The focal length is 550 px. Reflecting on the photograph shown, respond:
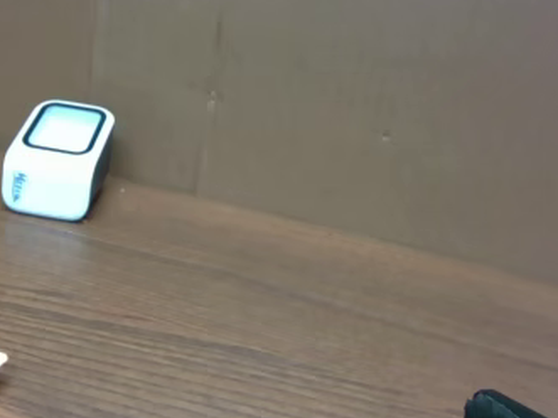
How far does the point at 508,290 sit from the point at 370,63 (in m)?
0.270

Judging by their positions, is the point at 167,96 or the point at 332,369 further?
the point at 167,96

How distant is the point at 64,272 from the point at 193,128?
247 mm

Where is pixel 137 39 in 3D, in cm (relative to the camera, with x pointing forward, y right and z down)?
(59.9, -15.9, -19.0)

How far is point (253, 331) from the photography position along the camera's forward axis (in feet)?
1.409

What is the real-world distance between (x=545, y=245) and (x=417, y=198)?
0.454ft

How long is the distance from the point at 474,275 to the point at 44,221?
44.4 cm

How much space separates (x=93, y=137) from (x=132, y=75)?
0.109 meters

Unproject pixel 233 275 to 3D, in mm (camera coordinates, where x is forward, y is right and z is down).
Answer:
(501, -43, 61)

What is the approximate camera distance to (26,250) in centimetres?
46.4

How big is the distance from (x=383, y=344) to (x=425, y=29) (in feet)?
1.004

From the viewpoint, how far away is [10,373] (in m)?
0.330

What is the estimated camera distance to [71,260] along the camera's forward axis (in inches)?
18.23

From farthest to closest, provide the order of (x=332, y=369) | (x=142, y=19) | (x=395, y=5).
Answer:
(x=142, y=19) > (x=395, y=5) > (x=332, y=369)

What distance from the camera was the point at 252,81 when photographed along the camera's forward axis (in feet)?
1.957

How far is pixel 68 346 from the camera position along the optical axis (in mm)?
365

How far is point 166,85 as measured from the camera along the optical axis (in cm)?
61.2

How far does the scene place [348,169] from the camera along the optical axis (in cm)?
61.6

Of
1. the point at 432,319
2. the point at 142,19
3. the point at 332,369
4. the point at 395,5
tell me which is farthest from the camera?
the point at 142,19

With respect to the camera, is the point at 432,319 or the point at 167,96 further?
the point at 167,96

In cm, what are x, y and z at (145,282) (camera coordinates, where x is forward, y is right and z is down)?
(45.8, -11.5, 6.3)

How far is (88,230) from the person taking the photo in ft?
1.704

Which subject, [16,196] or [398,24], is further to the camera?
[398,24]
